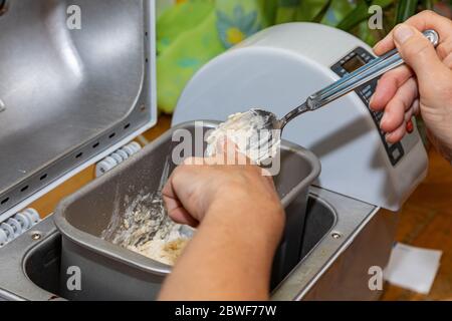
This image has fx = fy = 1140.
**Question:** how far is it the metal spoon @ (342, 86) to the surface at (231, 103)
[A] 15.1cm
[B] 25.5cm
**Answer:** A

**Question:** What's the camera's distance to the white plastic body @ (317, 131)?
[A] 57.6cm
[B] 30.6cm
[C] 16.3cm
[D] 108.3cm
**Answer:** D

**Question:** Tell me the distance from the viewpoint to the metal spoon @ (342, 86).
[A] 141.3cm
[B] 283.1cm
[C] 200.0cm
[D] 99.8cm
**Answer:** D

